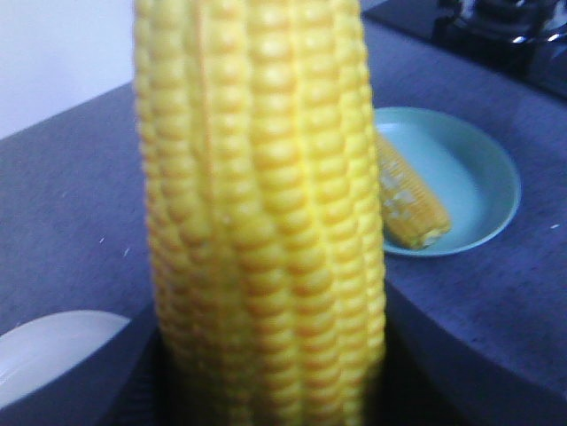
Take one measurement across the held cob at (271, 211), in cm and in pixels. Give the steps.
Physical size: about 4.7 cm
Edge pixels: (147, 217), (380, 206)
Apparent size = sqrt((380 - 147)^2 + (217 - 206)^2) = 233 px
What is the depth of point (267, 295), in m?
0.080
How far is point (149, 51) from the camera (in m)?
0.075
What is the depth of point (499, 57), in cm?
60.7
